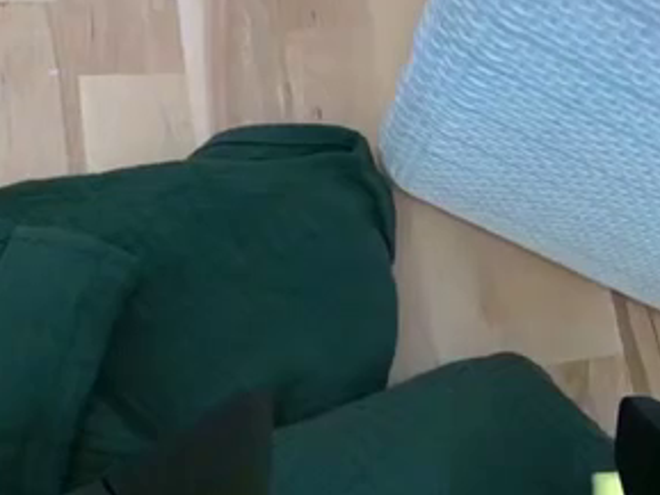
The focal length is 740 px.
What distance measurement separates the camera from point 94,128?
0.314m

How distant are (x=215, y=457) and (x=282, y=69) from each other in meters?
0.275

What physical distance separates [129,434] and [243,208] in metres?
0.096

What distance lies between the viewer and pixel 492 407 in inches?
10.02

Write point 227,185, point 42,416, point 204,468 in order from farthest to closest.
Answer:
point 227,185 > point 42,416 > point 204,468

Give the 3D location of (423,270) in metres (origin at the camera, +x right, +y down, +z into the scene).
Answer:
(0.041, 0.010, 0.322)

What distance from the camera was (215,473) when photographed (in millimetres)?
80

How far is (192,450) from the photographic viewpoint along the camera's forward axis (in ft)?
0.270

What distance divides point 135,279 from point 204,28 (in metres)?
0.124

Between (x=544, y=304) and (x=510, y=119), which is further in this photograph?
(x=544, y=304)

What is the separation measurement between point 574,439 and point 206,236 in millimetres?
157

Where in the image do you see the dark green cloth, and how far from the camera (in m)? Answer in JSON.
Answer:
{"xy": [172, 315], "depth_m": 0.280}

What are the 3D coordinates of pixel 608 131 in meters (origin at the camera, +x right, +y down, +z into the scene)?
(0.087, -0.036, 0.228)

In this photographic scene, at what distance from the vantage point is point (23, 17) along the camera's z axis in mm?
322

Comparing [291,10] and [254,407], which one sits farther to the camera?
[291,10]

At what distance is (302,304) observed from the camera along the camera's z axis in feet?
0.949

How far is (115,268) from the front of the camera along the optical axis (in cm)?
27.0

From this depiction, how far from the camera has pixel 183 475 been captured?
3.00 inches
